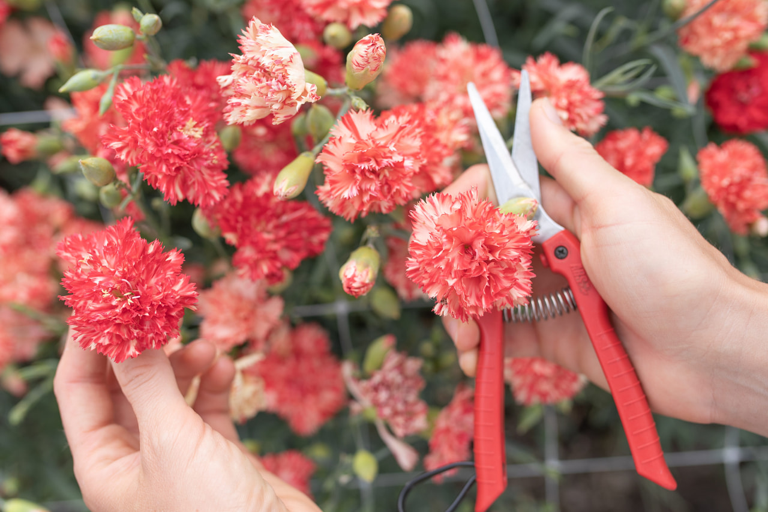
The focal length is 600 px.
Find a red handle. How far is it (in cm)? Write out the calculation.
Position in the image: (611, 361)
Edge pixels: (557, 234), (666, 488)
Size in pixels = sqrt((666 - 557)**2 + (488 - 234)**2) = 276 px
Actual size ~ 11.8 cm
Distance = focal length * actual size / size in pixels = 600 * 11.8 / 276 = 25.7 cm
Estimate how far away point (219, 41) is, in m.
0.374
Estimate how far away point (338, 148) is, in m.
0.234
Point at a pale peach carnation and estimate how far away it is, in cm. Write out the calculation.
Position in the image: (469, 254)
Edge pixels: (411, 211), (526, 298)
Size in pixels = sqrt((526 - 411)**2 + (298 - 211)**2) = 144 px
Actual size ~ 5.3 cm
Distance = focal length * actual size / size in pixels = 600 * 5.3 / 144 = 22.1 cm
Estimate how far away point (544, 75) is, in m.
0.275
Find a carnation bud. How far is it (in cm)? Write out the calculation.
Position in the image: (365, 62)
Edge pixels: (351, 88), (378, 35)
Size in pixels = sqrt((378 - 351)**2 + (88 - 35)**2) = 59 px
Actual size ~ 2.3 cm
Distance = focal length * actual size / size in pixels = 600 * 2.3 / 59 = 23.4 cm
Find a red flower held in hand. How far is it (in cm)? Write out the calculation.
Position in the image: (123, 292)
Edge pixels: (77, 234), (165, 342)
Size in pixels = sqrt((165 - 77)**2 + (342 - 234)**2) = 139 px
Actual size ~ 5.1 cm
Distance = focal length * actual size / size in pixels = 600 * 5.1 / 139 = 22.0 cm
